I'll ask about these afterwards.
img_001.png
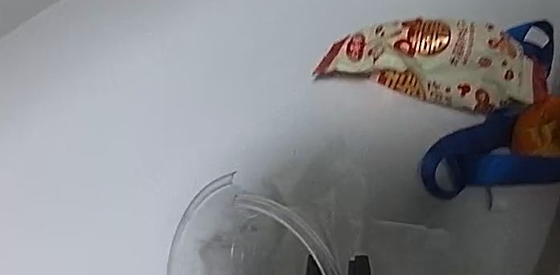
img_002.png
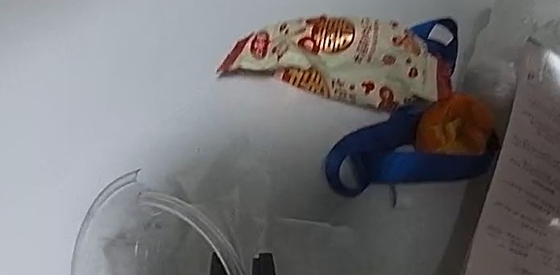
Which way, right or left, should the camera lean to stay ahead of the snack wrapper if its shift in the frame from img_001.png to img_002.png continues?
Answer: left
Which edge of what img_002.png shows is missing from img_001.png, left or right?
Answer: right
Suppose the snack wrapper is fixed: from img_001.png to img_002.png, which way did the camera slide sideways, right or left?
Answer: right
